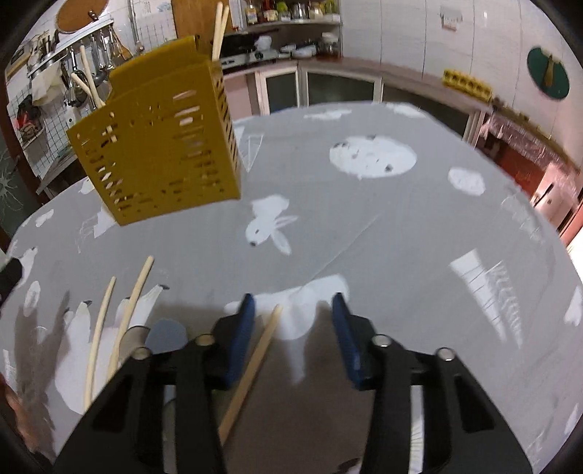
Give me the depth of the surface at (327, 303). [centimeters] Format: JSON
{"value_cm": 13.7}
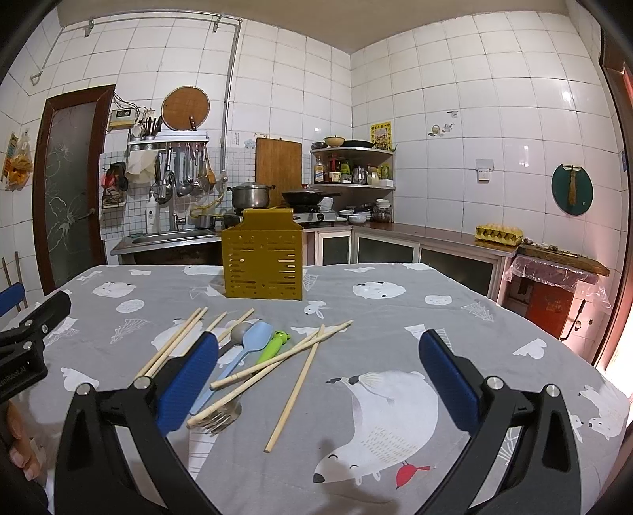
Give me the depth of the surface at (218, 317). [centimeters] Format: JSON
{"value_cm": 35.9}
